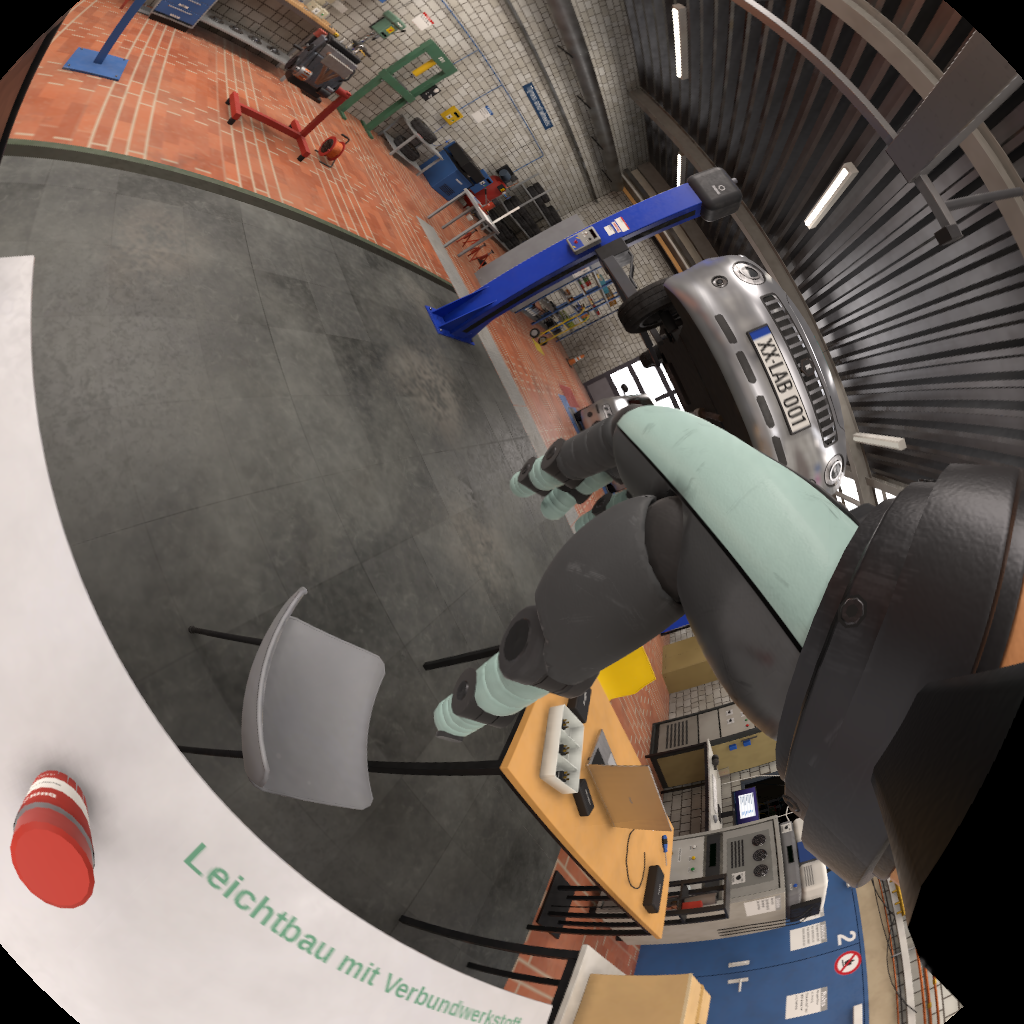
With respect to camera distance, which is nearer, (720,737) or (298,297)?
(298,297)

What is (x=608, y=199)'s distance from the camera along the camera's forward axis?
872.4 cm

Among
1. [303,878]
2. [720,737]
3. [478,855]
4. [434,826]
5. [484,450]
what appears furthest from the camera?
[720,737]

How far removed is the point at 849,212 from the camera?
253.2 centimetres

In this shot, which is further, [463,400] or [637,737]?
[637,737]

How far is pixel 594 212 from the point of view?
896.6cm

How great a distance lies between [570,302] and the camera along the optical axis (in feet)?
23.485

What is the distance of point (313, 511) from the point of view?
153.9 cm

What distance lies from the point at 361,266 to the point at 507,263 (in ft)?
10.946

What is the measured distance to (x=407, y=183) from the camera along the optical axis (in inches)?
177.59

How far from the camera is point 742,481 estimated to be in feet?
0.206

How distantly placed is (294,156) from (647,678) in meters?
4.846

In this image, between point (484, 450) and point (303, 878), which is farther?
point (484, 450)

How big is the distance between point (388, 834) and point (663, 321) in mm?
3073

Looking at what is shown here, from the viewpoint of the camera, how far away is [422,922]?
2.960 feet

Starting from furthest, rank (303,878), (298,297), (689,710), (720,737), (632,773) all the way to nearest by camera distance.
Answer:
(689,710)
(720,737)
(298,297)
(632,773)
(303,878)

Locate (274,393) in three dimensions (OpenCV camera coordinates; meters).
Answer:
(-1.058, -0.528, 1.532)

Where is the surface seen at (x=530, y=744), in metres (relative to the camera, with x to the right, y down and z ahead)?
(0.049, 0.617, 0.951)

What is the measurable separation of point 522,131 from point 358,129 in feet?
11.847

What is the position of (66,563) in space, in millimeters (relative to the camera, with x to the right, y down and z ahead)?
(-488, 56, 244)

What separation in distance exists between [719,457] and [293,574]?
1.551 meters

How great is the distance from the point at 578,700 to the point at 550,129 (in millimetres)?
9553

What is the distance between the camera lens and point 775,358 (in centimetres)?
152.8
